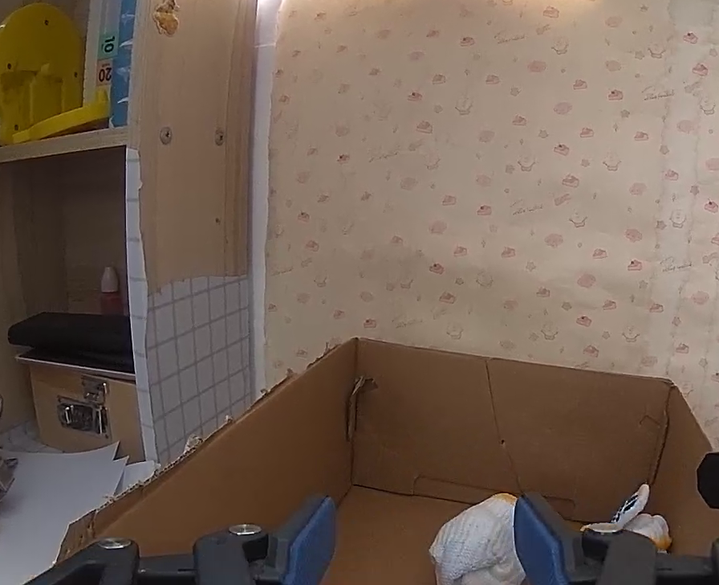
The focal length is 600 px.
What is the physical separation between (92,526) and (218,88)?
32.6 cm

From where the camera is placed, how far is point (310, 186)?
44.2 cm

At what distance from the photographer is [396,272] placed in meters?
0.43

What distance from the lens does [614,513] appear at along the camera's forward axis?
1.208 feet

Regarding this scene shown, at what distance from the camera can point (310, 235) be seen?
1.473ft

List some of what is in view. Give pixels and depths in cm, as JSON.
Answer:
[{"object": "cardboard box", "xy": [265, 459], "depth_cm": 28.9}]

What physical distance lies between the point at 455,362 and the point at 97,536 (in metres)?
0.26

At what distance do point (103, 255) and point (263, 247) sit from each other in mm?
163

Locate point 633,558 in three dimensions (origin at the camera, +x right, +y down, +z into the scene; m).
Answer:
(0.044, 0.042, 0.082)

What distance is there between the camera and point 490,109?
391 mm

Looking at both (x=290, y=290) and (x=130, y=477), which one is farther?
(x=290, y=290)

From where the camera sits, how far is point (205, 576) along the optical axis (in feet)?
0.27

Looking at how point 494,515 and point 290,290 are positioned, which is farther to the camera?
point 290,290

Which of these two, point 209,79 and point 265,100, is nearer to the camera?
point 209,79

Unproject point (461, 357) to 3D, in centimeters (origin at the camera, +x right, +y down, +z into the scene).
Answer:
(6.6, 4.1, 37.9)

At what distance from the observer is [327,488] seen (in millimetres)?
376

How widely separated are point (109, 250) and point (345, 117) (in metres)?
0.24

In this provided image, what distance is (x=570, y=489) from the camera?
0.37m
